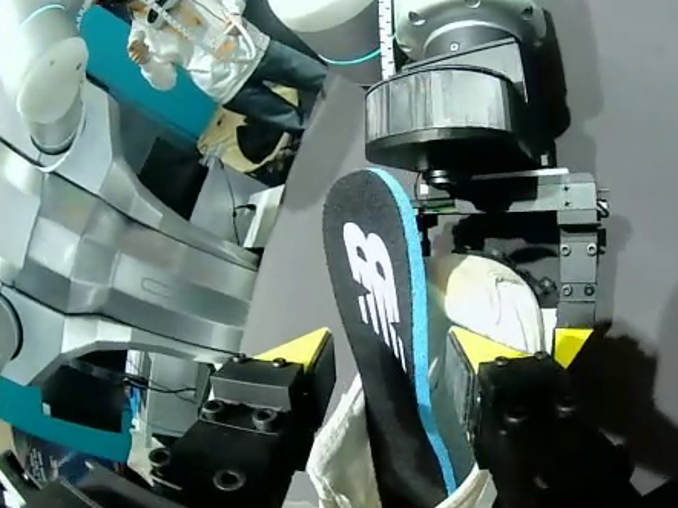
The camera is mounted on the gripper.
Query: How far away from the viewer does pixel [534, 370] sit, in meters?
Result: Approximately 0.074 m.
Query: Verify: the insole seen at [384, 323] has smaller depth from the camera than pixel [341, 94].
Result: Yes.
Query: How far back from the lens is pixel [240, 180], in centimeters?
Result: Approximately 117.8 cm.
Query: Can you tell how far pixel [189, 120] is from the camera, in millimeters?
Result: Approximately 1899 mm.
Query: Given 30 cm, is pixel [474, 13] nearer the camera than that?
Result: Yes.
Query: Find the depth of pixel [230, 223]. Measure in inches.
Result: Approximately 44.6 in.
